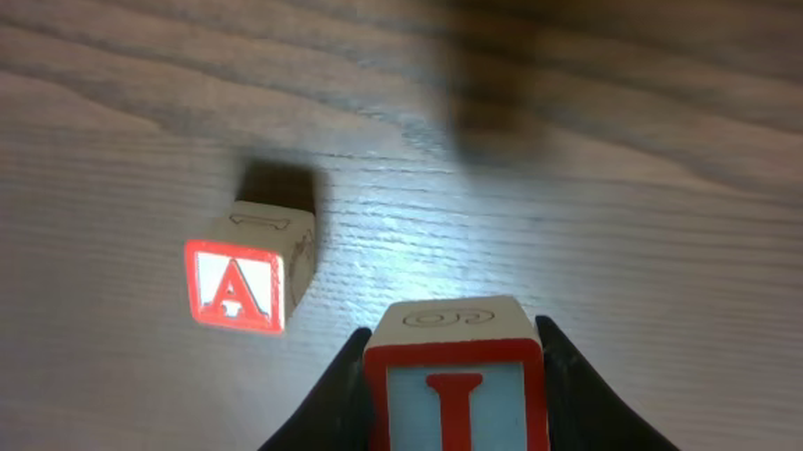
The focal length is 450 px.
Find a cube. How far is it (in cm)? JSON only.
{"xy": [253, 256], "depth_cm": 12.9}
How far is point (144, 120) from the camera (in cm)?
14.8
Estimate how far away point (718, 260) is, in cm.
15.3
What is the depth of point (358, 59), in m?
0.136
